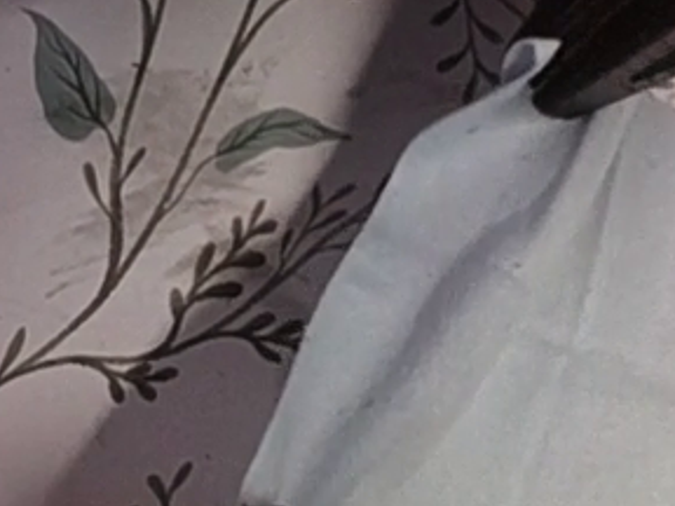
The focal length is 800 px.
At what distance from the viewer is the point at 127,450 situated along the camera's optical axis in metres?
0.143

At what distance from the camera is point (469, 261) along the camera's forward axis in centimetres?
13.8

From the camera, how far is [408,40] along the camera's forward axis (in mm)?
166

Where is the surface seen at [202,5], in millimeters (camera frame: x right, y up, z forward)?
(-28, 52, 160)

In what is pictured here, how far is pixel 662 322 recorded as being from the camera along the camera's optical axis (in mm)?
163

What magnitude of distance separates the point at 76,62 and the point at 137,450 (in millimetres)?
79

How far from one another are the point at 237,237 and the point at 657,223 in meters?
0.091

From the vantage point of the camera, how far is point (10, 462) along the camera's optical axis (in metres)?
0.139

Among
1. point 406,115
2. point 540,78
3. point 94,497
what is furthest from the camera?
point 406,115

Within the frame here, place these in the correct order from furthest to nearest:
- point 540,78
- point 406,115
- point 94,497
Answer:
point 406,115, point 94,497, point 540,78

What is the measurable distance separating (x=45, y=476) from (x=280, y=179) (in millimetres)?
73

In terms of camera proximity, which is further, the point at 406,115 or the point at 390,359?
the point at 406,115

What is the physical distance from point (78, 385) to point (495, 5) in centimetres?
11.9

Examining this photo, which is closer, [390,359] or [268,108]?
[390,359]

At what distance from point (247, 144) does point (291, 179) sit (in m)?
0.011

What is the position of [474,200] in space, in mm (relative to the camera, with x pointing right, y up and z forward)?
(23, 9, 134)

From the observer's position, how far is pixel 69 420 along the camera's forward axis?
0.466 ft

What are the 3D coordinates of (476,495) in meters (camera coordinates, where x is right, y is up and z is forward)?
(0.027, -0.047, 0.150)

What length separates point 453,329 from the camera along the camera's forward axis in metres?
0.142

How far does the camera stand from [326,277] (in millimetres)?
154

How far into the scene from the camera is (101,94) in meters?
0.153

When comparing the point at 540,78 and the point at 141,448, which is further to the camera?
the point at 141,448

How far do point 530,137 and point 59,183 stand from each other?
3.50 inches
